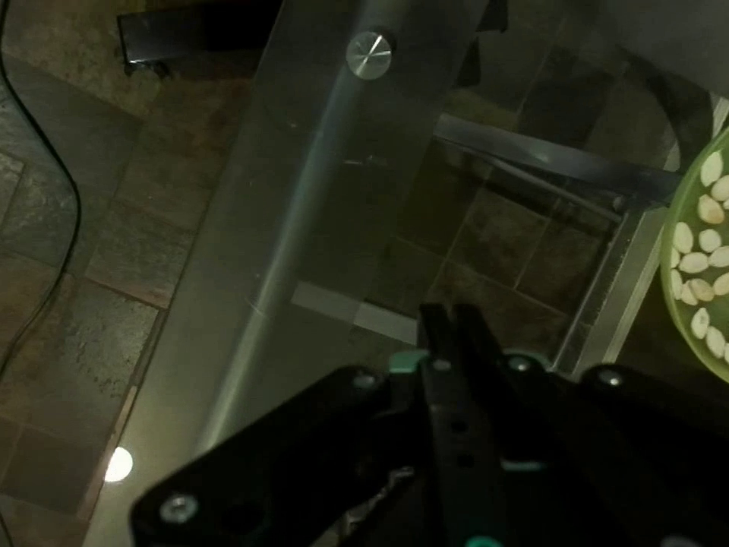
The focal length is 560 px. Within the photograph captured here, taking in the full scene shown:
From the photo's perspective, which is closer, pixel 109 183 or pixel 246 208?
pixel 246 208

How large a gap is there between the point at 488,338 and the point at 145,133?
1.008 meters

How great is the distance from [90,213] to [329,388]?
3.433 ft

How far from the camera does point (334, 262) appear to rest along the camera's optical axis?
1.069 ft

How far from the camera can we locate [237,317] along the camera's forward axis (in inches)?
12.67

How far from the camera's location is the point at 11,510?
1114mm

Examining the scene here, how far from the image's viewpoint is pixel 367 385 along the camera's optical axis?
117 millimetres

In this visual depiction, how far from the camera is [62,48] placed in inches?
38.26

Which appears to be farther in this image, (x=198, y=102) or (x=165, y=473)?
(x=198, y=102)

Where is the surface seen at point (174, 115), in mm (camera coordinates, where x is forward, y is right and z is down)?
(1013, -348, -290)

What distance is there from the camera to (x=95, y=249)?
3.404ft

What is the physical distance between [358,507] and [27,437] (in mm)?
1211

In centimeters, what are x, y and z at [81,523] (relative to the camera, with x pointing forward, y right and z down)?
(114.1, -58.7, 51.8)

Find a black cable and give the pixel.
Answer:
(78, 205)

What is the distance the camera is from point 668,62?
0.340m

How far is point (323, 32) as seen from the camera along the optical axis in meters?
0.299

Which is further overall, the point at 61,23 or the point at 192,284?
the point at 61,23

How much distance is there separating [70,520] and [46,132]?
77.9 cm
